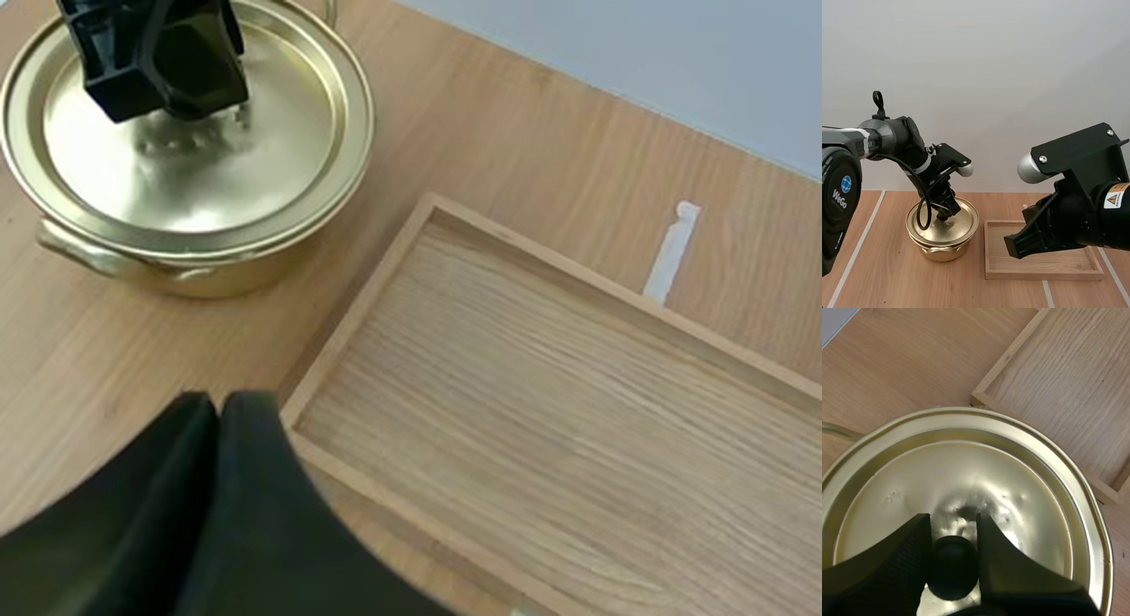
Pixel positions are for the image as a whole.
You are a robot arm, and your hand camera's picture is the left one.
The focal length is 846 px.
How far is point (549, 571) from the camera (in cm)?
35.7
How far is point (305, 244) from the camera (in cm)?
43.5
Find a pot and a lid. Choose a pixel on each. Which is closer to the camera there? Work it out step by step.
Pot: at (194, 257), depth ~ 36.0 cm
Lid: at (290, 116), depth ~ 41.3 cm
Comparison: 36.0 < 41.3
Answer: pot
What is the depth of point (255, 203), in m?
0.38
